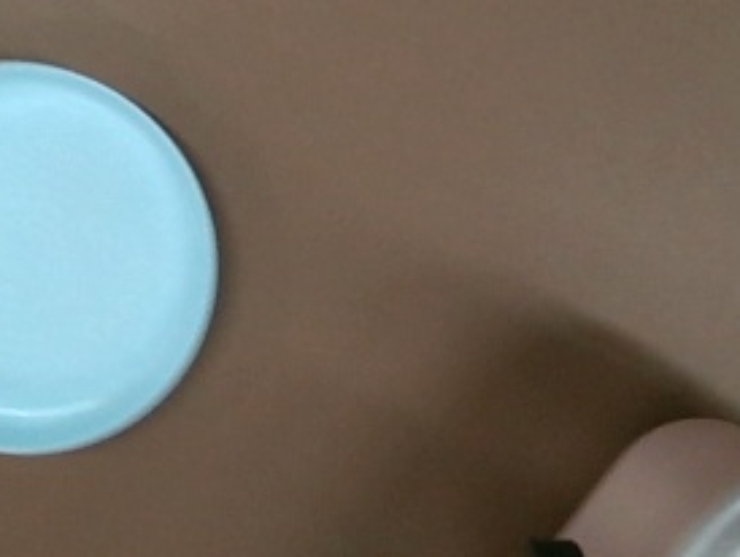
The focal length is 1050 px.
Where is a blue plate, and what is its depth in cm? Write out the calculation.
Location: (14, 228)
Endpoints: (18, 63), (18, 452)
Span in the image = 452 − 63 = 389 px
Actual span ≈ 18.7 cm
Distance from the camera = focal length × actual span / span in the image = 1050 × 18.7 / 389 = 50.5 cm
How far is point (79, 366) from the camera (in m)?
0.51
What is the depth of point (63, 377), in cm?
51.0
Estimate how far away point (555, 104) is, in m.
0.50
